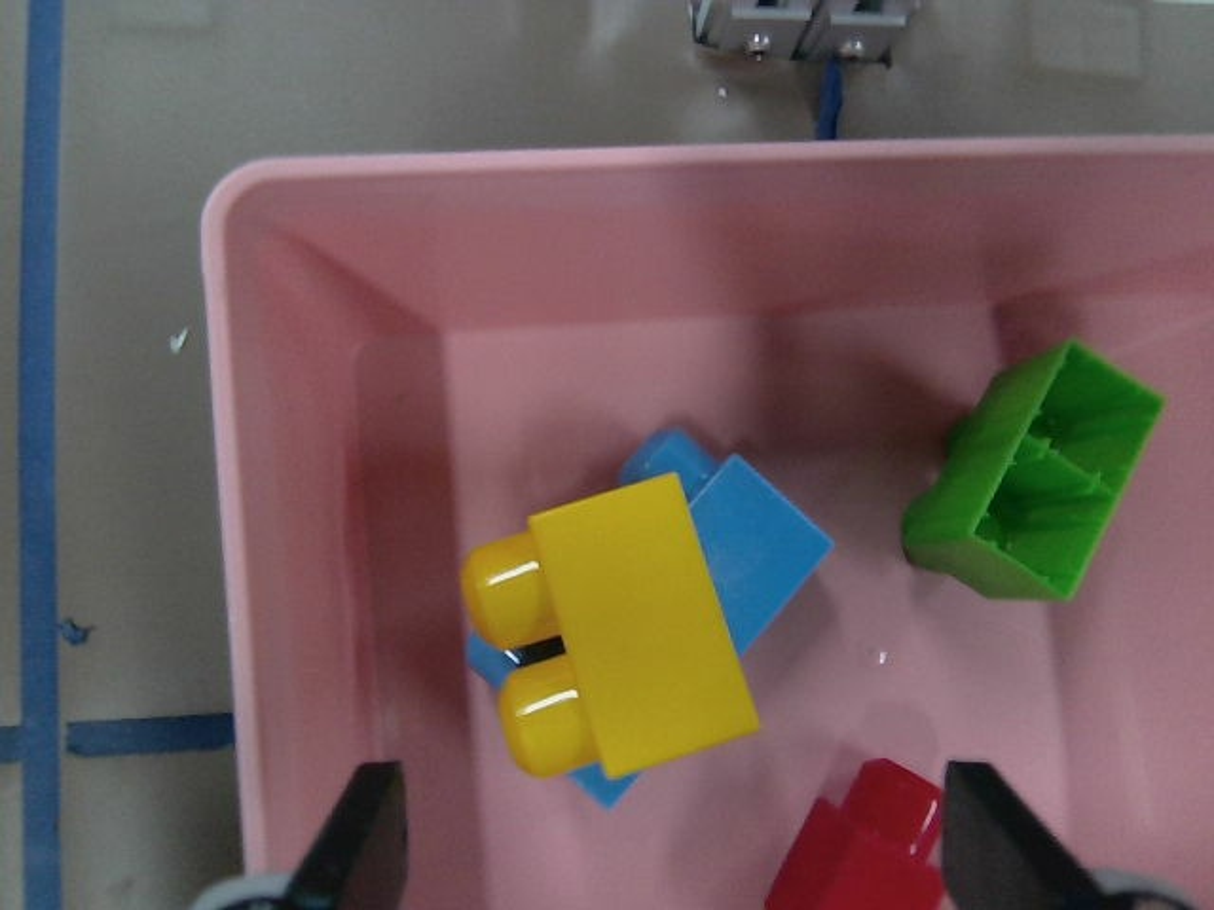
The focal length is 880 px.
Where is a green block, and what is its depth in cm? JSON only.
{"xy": [1010, 450], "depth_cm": 25.8}
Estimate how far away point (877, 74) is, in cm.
31.3
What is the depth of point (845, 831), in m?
0.265
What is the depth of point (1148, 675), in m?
0.290
